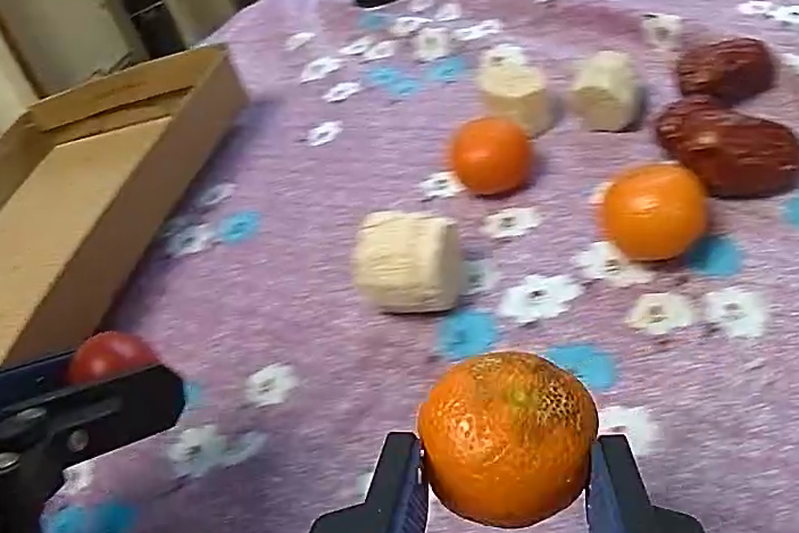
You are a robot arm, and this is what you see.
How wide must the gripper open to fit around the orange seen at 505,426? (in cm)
Roughly 3.0 centimetres.
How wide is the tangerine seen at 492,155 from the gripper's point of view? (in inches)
Roughly 1.3 inches.
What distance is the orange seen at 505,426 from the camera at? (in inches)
Its depth is about 4.4 inches.
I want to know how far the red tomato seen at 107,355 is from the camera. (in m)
0.171 metres from the camera.
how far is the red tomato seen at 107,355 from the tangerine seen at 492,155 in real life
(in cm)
The distance is about 16.0 centimetres.
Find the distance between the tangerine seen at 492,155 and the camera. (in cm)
Estimated at 27.0 centimetres.
